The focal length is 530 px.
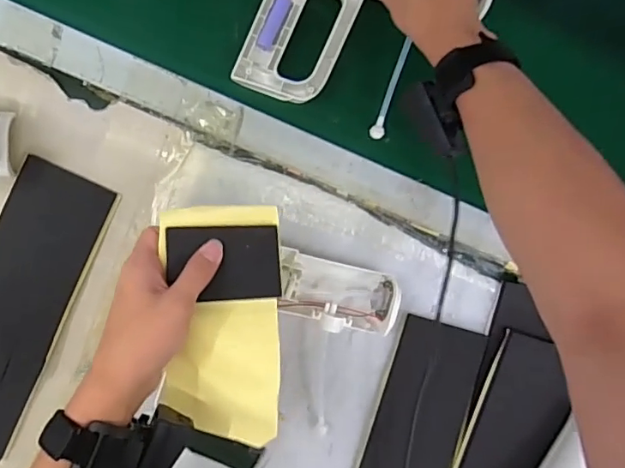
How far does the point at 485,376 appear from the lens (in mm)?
594

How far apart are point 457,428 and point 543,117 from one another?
0.370 meters

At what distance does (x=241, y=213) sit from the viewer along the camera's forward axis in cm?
44.0

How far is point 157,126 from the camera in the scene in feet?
1.662

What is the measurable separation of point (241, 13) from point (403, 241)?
28.2cm

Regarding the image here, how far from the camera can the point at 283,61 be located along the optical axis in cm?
50.5

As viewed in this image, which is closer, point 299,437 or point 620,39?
point 299,437

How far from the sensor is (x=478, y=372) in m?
0.597

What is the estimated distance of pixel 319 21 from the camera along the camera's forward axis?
507 mm

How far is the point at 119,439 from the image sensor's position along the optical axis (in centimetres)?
33.9

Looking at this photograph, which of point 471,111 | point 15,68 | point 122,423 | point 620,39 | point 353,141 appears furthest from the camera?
point 620,39

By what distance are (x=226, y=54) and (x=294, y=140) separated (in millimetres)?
110

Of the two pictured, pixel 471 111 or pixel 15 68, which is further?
pixel 15 68

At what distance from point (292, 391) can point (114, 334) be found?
0.255m

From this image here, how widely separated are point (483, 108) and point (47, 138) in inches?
15.30

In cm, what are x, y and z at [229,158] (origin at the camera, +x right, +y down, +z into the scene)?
(-8.5, -7.6, 52.3)

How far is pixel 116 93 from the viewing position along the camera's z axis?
49.8 centimetres

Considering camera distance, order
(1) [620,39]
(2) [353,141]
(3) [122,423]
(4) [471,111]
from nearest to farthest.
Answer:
(3) [122,423]
(4) [471,111]
(2) [353,141]
(1) [620,39]

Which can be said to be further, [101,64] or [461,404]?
[461,404]

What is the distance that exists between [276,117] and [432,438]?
39.2 centimetres

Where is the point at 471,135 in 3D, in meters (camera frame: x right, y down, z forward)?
(0.118, -0.075, 0.415)

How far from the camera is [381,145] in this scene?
22.04 inches

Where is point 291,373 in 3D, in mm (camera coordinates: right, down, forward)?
(-24, 145, 551)
